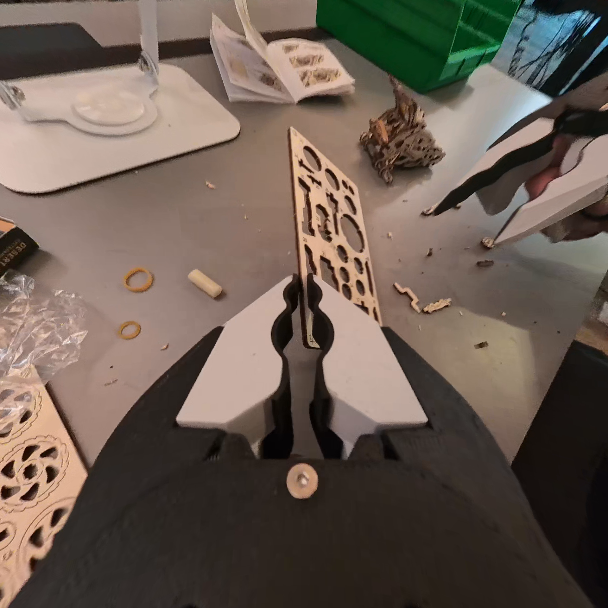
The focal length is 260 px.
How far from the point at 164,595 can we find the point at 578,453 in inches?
10.88

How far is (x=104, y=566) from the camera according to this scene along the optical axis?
1.55 inches

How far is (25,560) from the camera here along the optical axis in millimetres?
117

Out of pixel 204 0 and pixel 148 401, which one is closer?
pixel 148 401

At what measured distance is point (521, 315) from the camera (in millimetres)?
243

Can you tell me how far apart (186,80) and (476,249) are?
405mm

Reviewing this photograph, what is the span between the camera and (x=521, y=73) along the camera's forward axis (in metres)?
2.520

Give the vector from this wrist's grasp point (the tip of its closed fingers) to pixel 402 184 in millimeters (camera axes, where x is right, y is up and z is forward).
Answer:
(119, 129, 156)

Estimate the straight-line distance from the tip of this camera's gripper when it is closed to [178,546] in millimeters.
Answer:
125

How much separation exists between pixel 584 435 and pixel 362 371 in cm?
24.4

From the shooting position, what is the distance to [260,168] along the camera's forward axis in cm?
27.6

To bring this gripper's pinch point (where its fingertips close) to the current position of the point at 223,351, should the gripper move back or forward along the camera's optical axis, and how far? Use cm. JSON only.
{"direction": "back", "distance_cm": 6.8}

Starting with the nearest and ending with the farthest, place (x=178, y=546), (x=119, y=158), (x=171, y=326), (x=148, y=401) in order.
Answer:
(x=178, y=546) → (x=148, y=401) → (x=171, y=326) → (x=119, y=158)

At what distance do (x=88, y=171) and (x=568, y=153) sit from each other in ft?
1.331

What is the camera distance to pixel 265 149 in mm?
293

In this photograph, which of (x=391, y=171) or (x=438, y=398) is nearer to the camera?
(x=438, y=398)

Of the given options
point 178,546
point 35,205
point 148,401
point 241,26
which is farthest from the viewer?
point 241,26

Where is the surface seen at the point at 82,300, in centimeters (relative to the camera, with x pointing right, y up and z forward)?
(-15.5, 0.2, 17.9)

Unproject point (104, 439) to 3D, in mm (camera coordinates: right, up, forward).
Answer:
(-114, -77, 145)

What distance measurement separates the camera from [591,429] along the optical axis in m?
0.199

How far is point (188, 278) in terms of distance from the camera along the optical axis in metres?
0.201

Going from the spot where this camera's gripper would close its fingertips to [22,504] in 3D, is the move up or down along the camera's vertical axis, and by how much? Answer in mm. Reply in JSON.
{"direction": "down", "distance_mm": 114}

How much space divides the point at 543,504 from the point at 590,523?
0.030 meters

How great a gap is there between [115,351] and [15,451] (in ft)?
0.208

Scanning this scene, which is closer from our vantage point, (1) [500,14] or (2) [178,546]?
(2) [178,546]

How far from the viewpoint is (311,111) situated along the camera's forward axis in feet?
1.142

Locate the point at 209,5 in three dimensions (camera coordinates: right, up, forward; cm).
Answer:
(-16.7, 52.4, 44.8)
